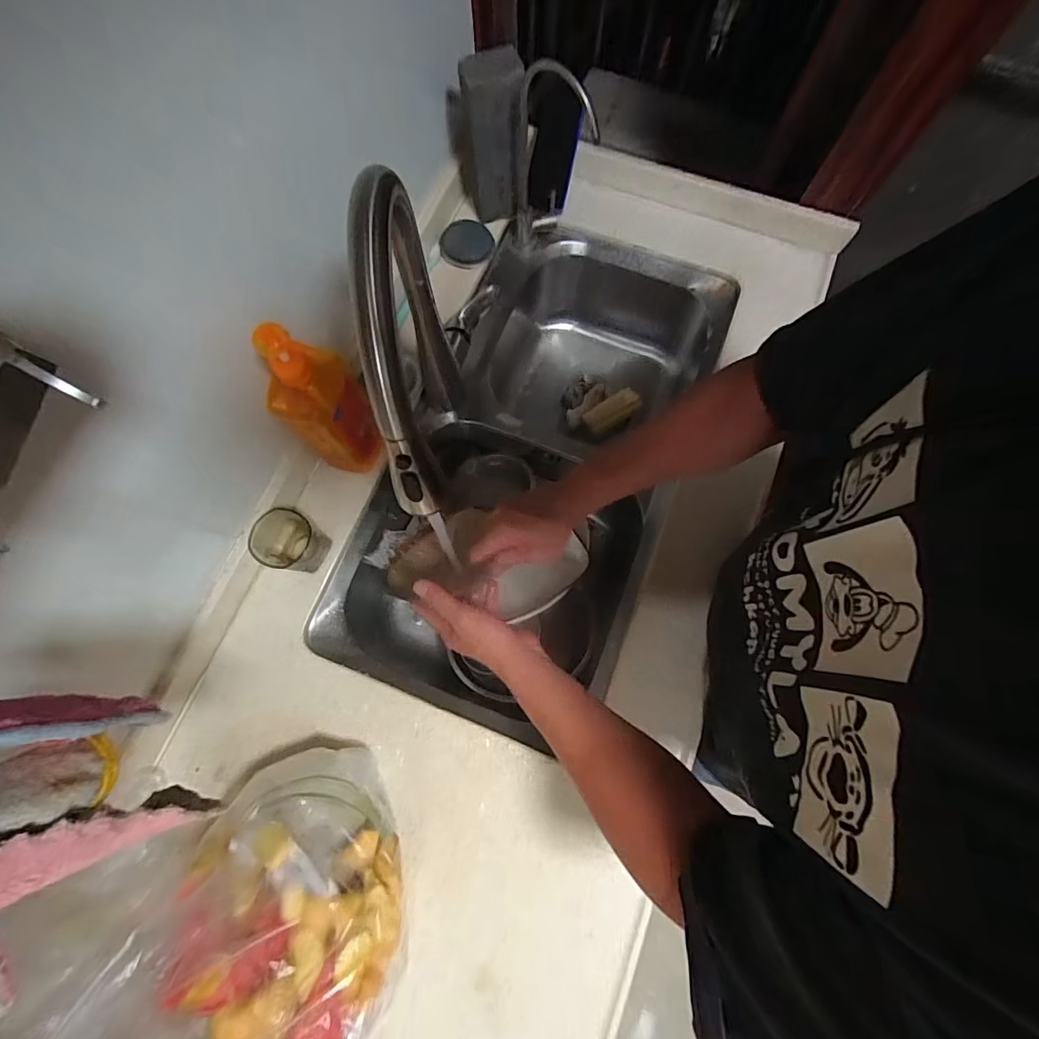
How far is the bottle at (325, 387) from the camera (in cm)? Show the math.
Opposite edges: (252, 335), (381, 453)
Physical span ≈ 20.5 cm
Span in pixels = √((381 - 252)² + (453 - 335)²) = 175 px
Focal length ≈ 470 px
Depth = focal length × physical span / span in pixels = 470 × 20.5 / 175 = 55.1 cm
